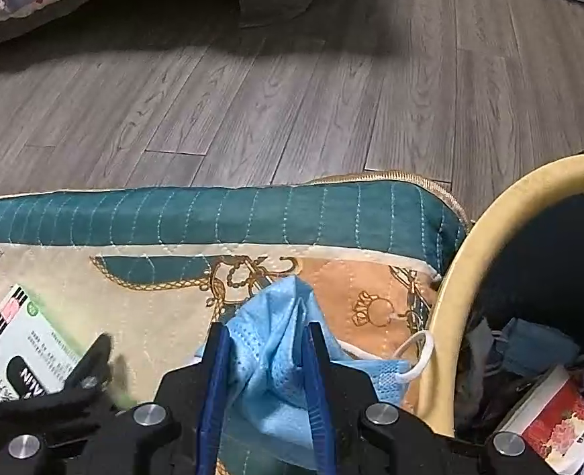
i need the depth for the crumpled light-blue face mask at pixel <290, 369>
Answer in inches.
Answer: 4.5
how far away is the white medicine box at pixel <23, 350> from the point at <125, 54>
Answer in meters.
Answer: 0.809
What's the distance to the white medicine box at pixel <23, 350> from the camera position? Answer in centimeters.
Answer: 21.1
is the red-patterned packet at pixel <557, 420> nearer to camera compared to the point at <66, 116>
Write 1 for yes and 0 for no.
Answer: 1
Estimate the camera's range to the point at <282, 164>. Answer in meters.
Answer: 0.569
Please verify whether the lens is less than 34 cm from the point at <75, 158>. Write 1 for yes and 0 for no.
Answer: 0
